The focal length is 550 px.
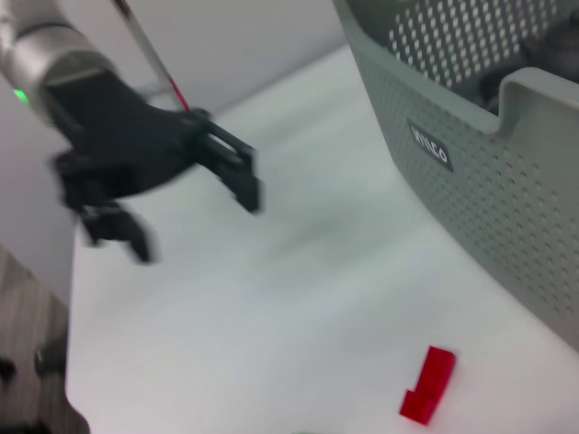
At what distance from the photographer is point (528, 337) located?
1.119ft

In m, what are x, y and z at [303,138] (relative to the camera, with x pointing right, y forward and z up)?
(0.017, 0.645, 0.091)

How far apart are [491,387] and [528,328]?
1.84 inches

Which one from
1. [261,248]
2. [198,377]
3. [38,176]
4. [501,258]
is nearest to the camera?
[501,258]

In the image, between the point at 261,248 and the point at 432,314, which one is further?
the point at 261,248

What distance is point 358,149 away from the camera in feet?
1.900

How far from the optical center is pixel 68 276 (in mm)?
917

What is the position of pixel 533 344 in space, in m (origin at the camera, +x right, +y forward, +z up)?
(0.147, 0.336, -0.077)

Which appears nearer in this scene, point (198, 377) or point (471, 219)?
point (471, 219)

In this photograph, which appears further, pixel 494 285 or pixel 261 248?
pixel 261 248

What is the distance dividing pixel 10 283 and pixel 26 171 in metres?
1.705

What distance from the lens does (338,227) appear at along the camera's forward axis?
1.628 feet

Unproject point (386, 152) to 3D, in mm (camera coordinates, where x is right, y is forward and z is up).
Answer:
(97, 554, 65)

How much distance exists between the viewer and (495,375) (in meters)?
0.332

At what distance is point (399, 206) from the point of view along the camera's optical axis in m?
0.483

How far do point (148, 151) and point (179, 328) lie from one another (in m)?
0.202

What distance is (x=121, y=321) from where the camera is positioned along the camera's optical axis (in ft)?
1.729

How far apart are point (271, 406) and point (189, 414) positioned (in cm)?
6.7

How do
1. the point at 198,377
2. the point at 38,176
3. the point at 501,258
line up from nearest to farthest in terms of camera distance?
the point at 501,258, the point at 198,377, the point at 38,176

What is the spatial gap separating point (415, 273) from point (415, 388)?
4.05 inches

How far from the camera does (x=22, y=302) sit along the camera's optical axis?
6.993 feet

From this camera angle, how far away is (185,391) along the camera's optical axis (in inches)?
16.74

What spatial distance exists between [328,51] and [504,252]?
0.536m
